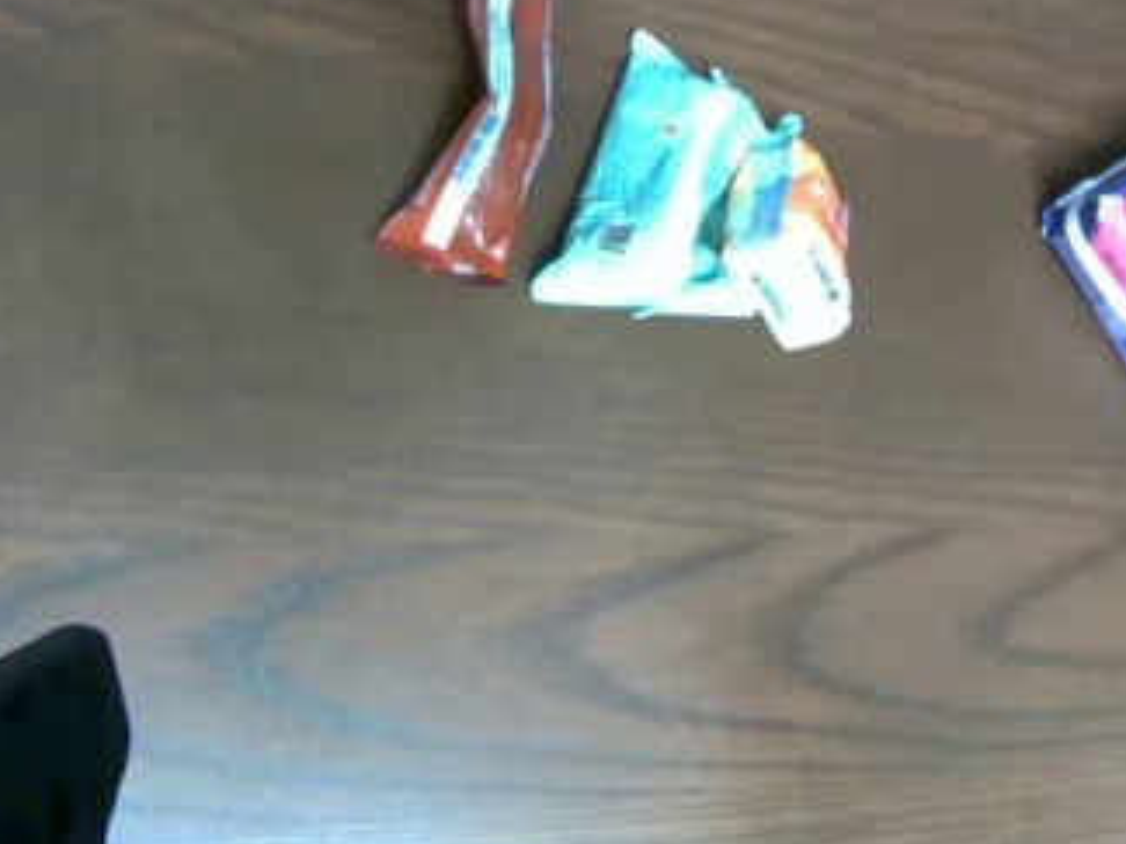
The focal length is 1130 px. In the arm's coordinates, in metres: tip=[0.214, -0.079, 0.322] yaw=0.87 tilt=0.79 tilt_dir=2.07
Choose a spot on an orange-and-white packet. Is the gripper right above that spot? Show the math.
Orange-and-white packet: pixel (450, 234)
Spot straight below the gripper: (331, 625)
Error right in the image ≈ 0.029 m
Error up in the image ≈ 0.142 m
Image right, in the arm's axes = (cos(yaw), sin(yaw)) = (cos(0.87), sin(0.87)) = (0.645, 0.764)
Image up, in the arm's axes = (-sin(yaw), cos(yaw)) = (-0.764, 0.645)
Move = error right × image right + error up × image up = 0.029 × (0.645, 0.764) + 0.142 × (-0.764, 0.645) = (-0.090, 0.114) m
New position = tip + move = (0.214, -0.079) + (-0.090, 0.114) = (0.124, 0.035) m
Length of the move = √((-0.090)² + 0.114²) = 0.145 m
Lined up (within 0.02 m)? 0.145 ≥ 0.02, so no
